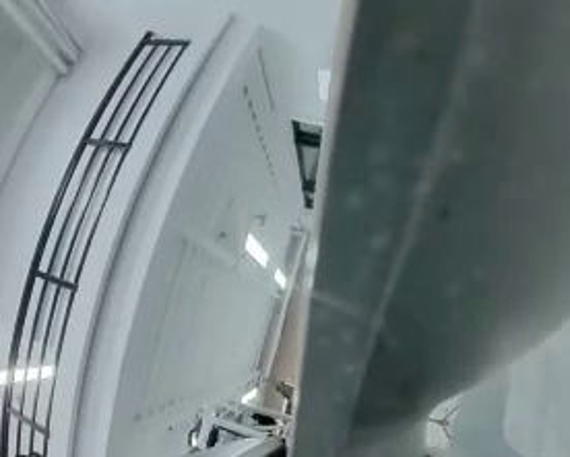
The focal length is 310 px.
deeper of pixel (203, 145) and pixel (108, 323) ... Pixel (203, 145).
depth gap pixel (211, 360) vs pixel (182, 247) ... 3.4ft.
pixel (279, 342) camera depth ... 19.5ft.
